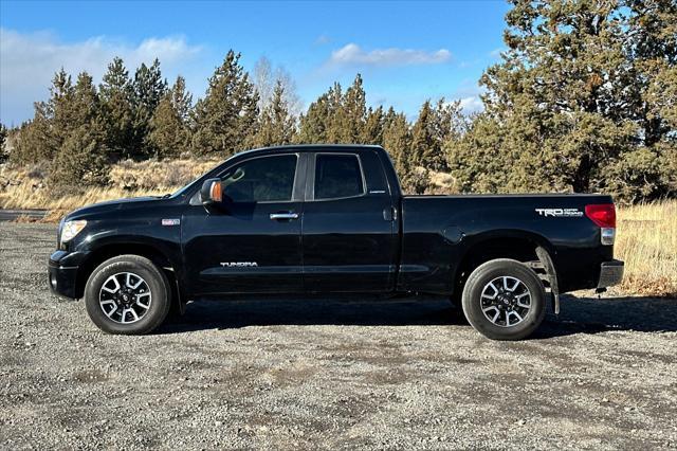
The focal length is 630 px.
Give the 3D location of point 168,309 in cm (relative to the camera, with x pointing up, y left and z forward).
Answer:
(-87, 175, 654)

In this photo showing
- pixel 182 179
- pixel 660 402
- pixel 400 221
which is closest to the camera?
pixel 660 402

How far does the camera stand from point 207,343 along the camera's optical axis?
620 cm

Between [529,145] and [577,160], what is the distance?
6.45 feet

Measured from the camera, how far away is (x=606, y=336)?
22.0ft

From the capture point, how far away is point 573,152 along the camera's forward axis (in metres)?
25.6

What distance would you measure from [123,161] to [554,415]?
49.4m

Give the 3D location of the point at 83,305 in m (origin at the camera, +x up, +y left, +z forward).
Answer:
(-1.01, 3.23, 8.02)

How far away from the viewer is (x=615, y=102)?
26.5 meters

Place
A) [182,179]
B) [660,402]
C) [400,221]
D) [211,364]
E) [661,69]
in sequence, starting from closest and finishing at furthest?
[660,402] < [211,364] < [400,221] < [661,69] < [182,179]

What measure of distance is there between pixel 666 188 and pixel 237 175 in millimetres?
24562

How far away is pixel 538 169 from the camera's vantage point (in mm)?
25938

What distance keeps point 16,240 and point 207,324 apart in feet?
33.1

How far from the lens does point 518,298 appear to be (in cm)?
649

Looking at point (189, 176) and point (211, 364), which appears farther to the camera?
point (189, 176)

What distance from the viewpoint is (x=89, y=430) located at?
400cm

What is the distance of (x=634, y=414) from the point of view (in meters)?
4.38

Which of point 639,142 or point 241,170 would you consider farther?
point 639,142

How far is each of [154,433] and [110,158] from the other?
4824 cm

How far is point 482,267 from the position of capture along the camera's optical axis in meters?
6.53

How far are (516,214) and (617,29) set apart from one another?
23.4 m

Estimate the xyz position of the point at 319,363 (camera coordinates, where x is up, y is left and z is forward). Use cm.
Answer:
(-121, 16, 553)

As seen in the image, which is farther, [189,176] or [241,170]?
[189,176]
